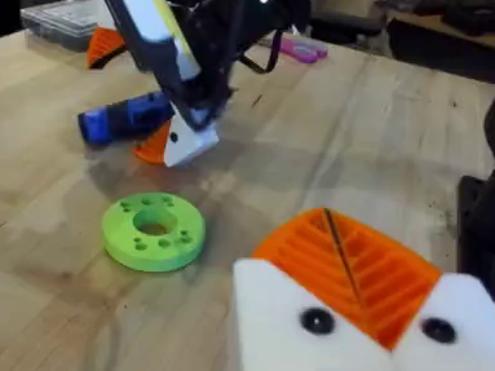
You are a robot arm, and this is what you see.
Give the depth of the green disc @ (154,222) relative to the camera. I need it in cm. 42.8 cm
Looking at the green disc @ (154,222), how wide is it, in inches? 3.4 in
